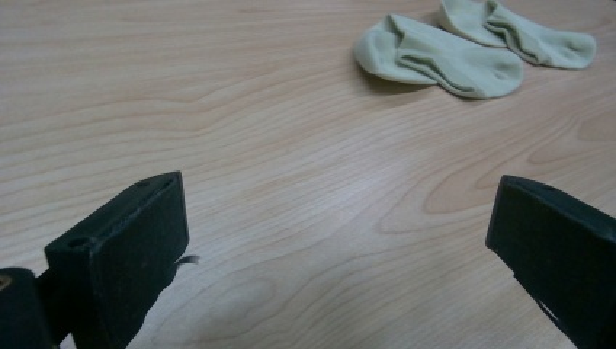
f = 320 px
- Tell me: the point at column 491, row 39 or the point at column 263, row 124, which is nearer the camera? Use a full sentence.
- Of the point at column 491, row 39 and the point at column 263, row 124, the shallower in depth is the point at column 263, row 124.
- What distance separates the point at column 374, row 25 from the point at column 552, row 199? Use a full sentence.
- The direct distance between the point at column 374, row 25 and the point at column 552, row 199 works out to 10.0 inches.
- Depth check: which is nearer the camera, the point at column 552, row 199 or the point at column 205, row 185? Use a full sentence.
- The nearer to the camera, of the point at column 552, row 199 and the point at column 205, row 185, is the point at column 552, row 199.
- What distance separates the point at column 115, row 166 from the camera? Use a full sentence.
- The camera sees the point at column 115, row 166 at a depth of 5.9 inches.
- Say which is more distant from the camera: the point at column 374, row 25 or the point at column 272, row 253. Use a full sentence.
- Of the point at column 374, row 25 and the point at column 272, row 253, the more distant from the viewpoint is the point at column 374, row 25.
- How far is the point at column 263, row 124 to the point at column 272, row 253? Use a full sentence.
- The distance separating the point at column 263, row 124 and the point at column 272, row 253 is roughly 3.2 inches.
